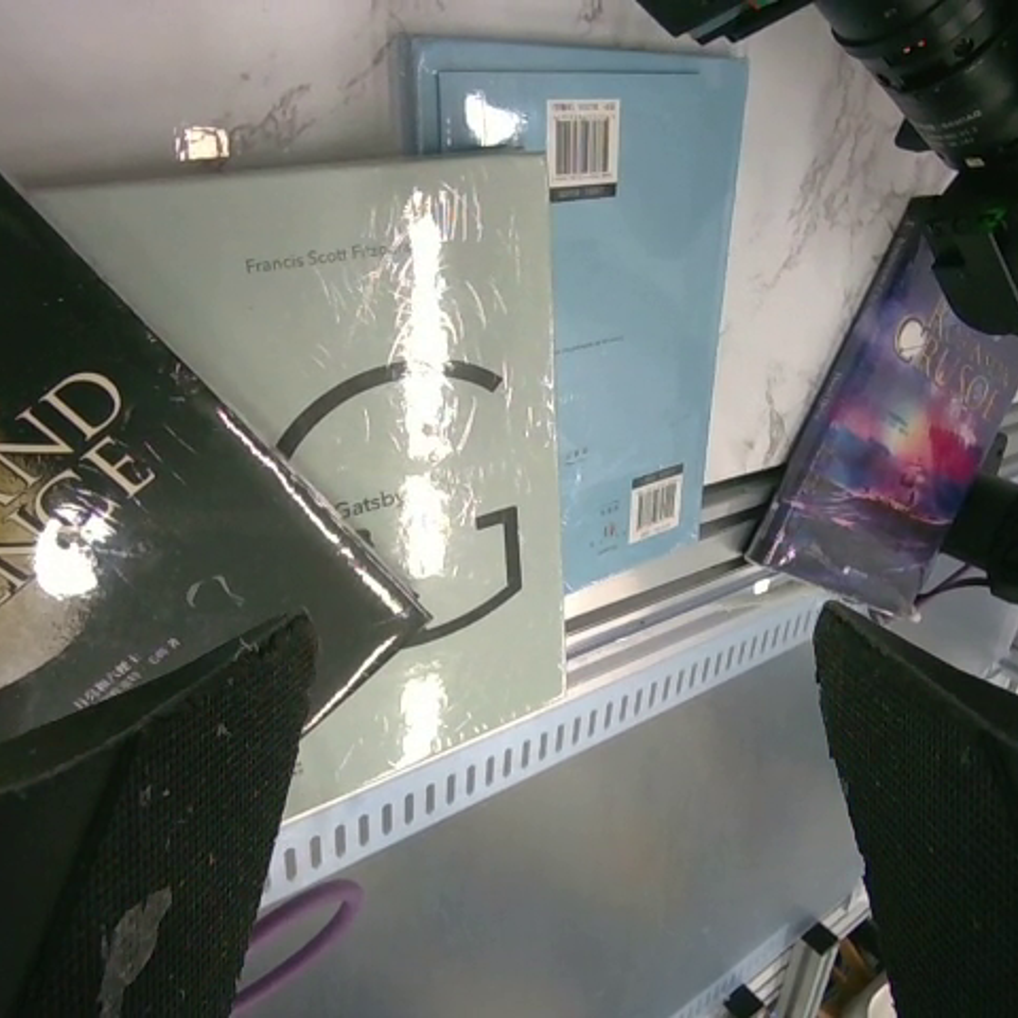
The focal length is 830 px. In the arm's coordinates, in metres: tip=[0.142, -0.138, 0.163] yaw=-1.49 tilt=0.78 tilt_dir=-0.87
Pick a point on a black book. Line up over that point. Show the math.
Black book: pixel (28, 469)
Going straight down, the gripper lands at: (282, 423)
Error right in the picture ≈ -0.065 m
Error up in the picture ≈ 0.006 m (as if seen from straight overhead; perspective puts the point's pixel below the landing spot)
Picture right, in the arm's axes = (cos(yaw), sin(yaw)) = (cos(-1.49), sin(-1.49)) = (0.081, -0.997)
Picture up, in the arm's axes = (-sin(yaw), cos(yaw)) = (0.997, 0.081)
Move = error right × picture right + error up × picture up = -0.065 × (0.081, -0.997) + 0.006 × (0.997, 0.081) = (0.001, 0.065) m
Goal = tip + move = (0.142, -0.138) + (0.001, 0.065) = (0.143, -0.073) m
Distance to move = √(0.001² + 0.065²) = 0.065 m
Lined up before the move (within 0.02 m)? 0.065 ≥ 0.02, so no
